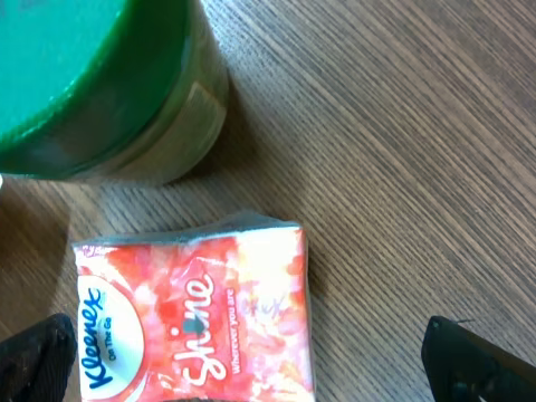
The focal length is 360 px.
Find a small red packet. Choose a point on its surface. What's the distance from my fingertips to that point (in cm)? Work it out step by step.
Where the fingertips would meet: pixel (248, 333), depth ≈ 9.5 cm
Small red packet: pixel (193, 306), depth ≈ 9.9 cm
Ahead = object depth - fingertip depth = 9.9 - 9.5 = 0.4 cm
Right of the fingertips ≈ -1.5 cm
Down from the fingertips ≈ -0.6 cm
Distance = √(ahead² + right² + down²) = √(0.4² + (-1.5)² + (-0.6)²) = 1.7 cm
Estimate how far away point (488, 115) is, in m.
0.128
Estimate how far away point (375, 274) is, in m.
0.132
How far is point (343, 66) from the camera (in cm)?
13.3
